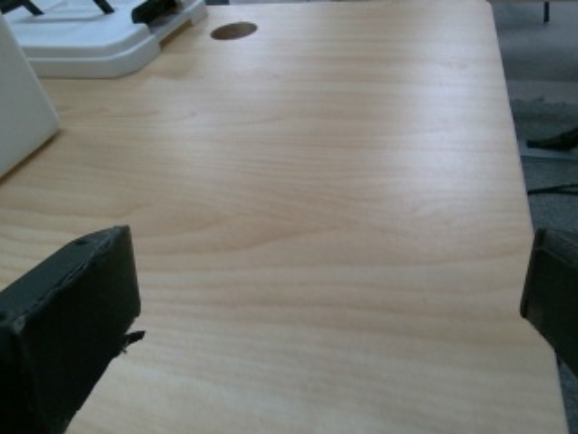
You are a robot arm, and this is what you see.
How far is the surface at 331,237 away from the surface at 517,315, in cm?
8.4 cm
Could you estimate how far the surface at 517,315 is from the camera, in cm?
14.9 cm
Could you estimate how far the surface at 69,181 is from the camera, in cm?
24.9 cm
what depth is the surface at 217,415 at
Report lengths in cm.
13.7 cm
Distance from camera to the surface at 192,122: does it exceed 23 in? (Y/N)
N
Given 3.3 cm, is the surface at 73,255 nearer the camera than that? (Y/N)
N
